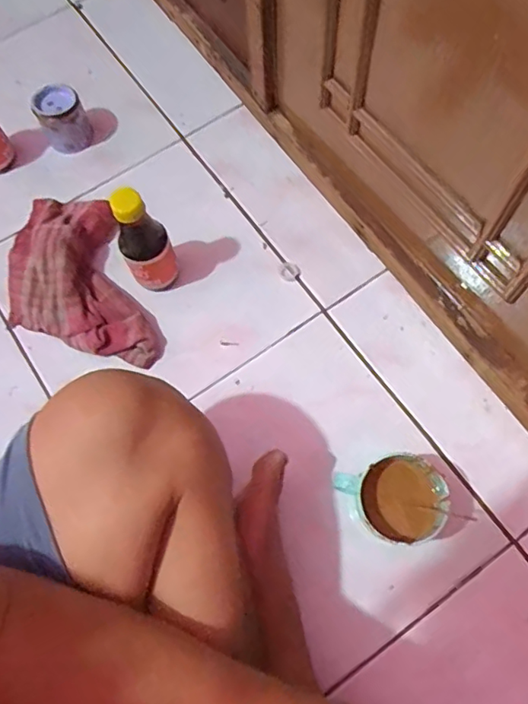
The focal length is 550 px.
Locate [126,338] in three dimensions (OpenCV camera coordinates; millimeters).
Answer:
(-150, -15, 605)

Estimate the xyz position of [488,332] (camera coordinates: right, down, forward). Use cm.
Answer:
(23.5, -2.0, 57.8)

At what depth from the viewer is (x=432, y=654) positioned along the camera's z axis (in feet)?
1.65

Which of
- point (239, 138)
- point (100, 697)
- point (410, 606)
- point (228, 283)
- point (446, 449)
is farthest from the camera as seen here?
point (239, 138)

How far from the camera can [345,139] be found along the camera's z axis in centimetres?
59.8

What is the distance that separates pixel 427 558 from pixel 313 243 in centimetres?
35.7

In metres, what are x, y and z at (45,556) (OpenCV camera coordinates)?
(-0.144, 0.135, 0.364)

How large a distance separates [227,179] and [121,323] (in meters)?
0.24

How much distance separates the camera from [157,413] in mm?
389

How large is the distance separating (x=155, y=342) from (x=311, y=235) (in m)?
0.22

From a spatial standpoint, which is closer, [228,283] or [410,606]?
[410,606]

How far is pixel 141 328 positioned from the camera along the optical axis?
0.60 m

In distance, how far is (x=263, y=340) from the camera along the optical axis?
619mm

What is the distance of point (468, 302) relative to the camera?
591 millimetres

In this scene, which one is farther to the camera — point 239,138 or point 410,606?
point 239,138

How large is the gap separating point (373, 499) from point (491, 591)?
6.04 inches

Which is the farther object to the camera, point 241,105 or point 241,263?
point 241,105

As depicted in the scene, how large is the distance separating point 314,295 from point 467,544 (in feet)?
1.00

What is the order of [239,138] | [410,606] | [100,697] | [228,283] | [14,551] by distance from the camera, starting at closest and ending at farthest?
[100,697]
[14,551]
[410,606]
[228,283]
[239,138]

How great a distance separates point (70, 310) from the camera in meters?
0.62

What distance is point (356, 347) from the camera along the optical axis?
62.1 centimetres

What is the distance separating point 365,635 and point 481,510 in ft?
0.54

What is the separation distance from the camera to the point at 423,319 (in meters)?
0.61
